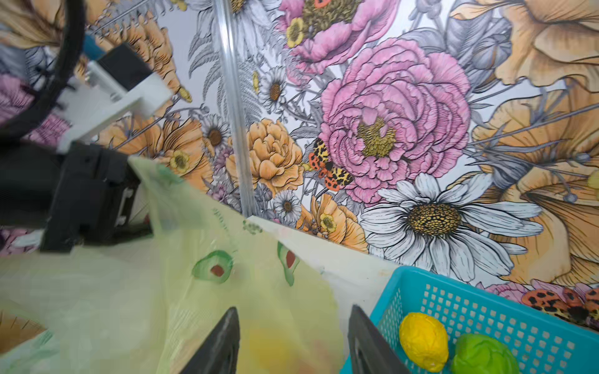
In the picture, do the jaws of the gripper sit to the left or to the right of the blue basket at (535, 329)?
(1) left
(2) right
1

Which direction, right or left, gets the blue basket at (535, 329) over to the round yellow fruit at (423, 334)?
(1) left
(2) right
1

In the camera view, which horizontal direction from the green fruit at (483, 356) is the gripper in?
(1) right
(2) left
2

